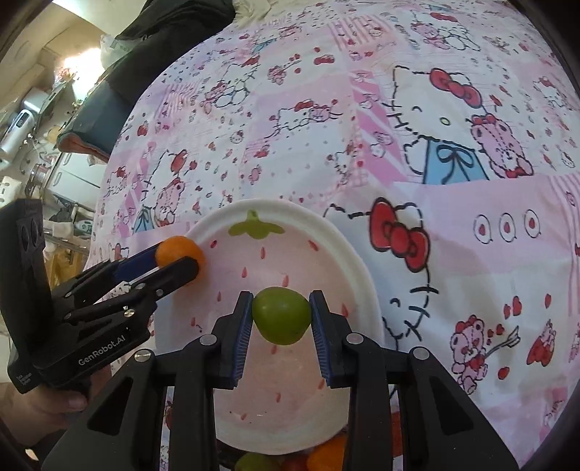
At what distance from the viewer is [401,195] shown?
11.9cm

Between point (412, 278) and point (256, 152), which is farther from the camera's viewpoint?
point (256, 152)

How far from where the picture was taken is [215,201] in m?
0.203

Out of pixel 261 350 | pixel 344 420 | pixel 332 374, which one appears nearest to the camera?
pixel 332 374

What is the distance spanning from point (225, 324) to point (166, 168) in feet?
0.874

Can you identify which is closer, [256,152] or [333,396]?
[333,396]

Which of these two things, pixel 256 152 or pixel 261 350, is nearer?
pixel 261 350

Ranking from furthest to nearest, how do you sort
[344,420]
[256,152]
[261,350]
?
[256,152] → [261,350] → [344,420]

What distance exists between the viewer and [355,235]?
137mm

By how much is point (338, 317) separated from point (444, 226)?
3.25 inches

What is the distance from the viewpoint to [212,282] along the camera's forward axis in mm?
195

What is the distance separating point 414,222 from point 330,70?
0.652 feet

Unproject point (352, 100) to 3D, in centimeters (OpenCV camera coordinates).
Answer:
(6.4, -12.7, 16.5)

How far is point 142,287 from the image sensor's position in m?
0.116

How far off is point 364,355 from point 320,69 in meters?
0.273

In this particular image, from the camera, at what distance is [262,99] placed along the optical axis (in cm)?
22.8

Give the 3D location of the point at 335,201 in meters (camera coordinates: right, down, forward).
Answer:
(0.037, -0.027, 0.146)

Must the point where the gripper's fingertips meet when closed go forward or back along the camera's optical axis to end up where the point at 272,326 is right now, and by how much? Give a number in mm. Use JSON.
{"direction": "back", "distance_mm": 31}

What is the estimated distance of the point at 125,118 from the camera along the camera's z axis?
1.213ft

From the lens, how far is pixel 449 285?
99mm

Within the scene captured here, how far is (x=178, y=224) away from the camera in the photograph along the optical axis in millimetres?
214

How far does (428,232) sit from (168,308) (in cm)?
22.2

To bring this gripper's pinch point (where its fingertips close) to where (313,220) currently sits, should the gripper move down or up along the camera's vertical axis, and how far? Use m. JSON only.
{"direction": "up", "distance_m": 0.049}

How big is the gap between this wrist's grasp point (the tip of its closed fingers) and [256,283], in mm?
52

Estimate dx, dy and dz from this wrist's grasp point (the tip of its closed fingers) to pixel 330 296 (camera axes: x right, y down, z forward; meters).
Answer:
(0.031, 0.000, 0.013)

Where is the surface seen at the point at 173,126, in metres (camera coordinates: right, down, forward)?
(-0.174, -0.184, 0.297)

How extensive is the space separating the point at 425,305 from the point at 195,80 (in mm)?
481
